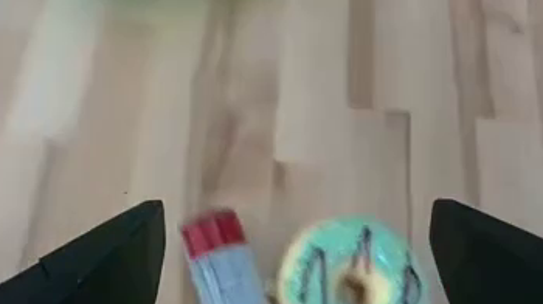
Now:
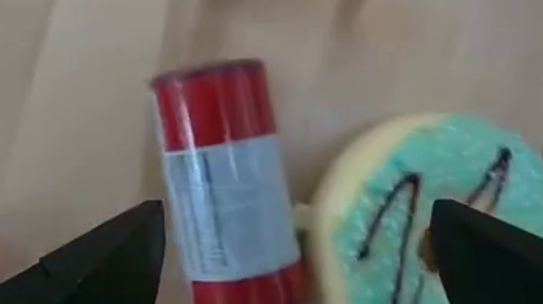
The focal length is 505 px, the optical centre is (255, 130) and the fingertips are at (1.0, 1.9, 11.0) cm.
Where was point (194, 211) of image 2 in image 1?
[209, 289]
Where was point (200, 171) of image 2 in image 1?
[209, 267]
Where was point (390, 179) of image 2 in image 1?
[308, 253]
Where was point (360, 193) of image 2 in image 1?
[295, 264]
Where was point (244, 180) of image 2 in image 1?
[232, 267]
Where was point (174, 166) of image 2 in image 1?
[195, 266]
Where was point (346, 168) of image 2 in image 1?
[288, 253]
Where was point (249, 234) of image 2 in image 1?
[240, 297]
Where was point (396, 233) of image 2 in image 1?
[318, 283]
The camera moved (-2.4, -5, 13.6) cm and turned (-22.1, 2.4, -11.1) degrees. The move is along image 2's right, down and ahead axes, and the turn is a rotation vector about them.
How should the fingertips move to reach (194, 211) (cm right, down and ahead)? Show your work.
In image 1: (209, 289)
Lens distortion: small
Corrected for the turn = (209, 289) rotated by (22.1, -2.4, 11.1) degrees = (180, 77)
Shift in y = 77 - 211 = -134 px
Pixels from centre = 77 - 130 = -53 px
Depth = (focal length * move down - pixels from centre * move ahead) / shift = (505 * (-5) - (-53) * 13.6) / (-134) = (-2525 - (-720.8)) / (-134) = -1804.2 / (-134) = 13.5 cm
Right of the camera = (x - centre x) * depth / focal length = (194 - 255) * 13.5 / 505 = -1.6 cm
Down from the camera = (y - centre y) * depth / focal length = (211 - 130) * 13.5 / 505 = 2.2 cm
Offset = (right, down, depth) - fingertips = (-1.6, 2.2, 13.5) - (1.0, 1.9, 11.0) = (-2.6, 0.3, 2.5) cm
Between the fingers? no
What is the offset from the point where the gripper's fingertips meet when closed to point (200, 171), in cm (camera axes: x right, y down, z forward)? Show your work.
In image 1: (209, 267)
Lens distortion: small
Corrected for the turn = (209, 267) rotated by (22.1, -2.4, 11.1) degrees = (183, 57)
Shift in y = 57 - 171 = -114 px
Pixels from centre = 57 - 130 = -73 px
Depth = (focal length * move down - pixels from centre * move ahead) / shift = (505 * (-5) - (-73) * 13.6) / (-114) = (-2525 - (-992.8)) / (-114) = -1532.2 / (-114) = 13.4 cm
Right of the camera = (x - centre x) * depth / focal length = (200 - 255) * 13.4 / 505 = -1.5 cm
Down from the camera = (y - centre y) * depth / focal length = (171 - 130) * 13.4 / 505 = 1.1 cm
Offset = (right, down, depth) - fingertips = (-1.5, 1.1, 13.4) - (1.0, 1.9, 11.0) = (-2.5, -0.8, 2.4) cm
Between the fingers? no
